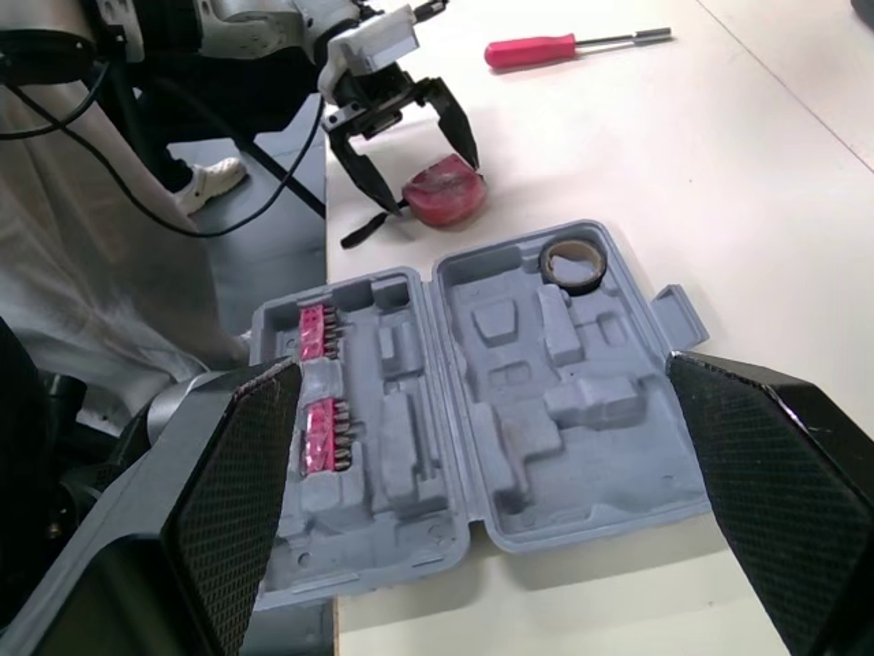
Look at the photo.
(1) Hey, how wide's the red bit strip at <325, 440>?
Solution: Roughly 2.4 centimeters
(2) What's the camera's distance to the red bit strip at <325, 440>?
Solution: Roughly 30.5 centimeters
